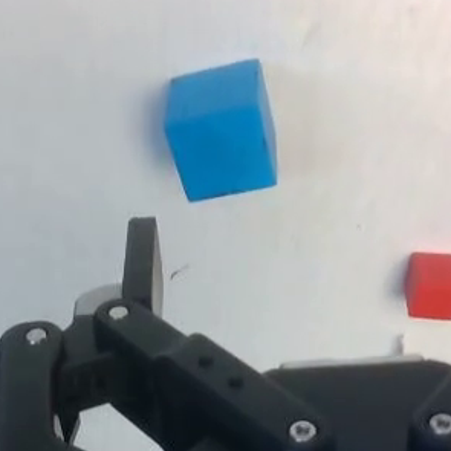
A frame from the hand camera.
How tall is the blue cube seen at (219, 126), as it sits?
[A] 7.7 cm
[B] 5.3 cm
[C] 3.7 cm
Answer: [B] 5.3 cm
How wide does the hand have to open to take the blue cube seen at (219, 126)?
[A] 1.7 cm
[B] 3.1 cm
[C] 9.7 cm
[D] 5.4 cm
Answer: [D] 5.4 cm
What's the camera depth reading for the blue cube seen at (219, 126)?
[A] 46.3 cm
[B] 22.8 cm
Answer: [A] 46.3 cm
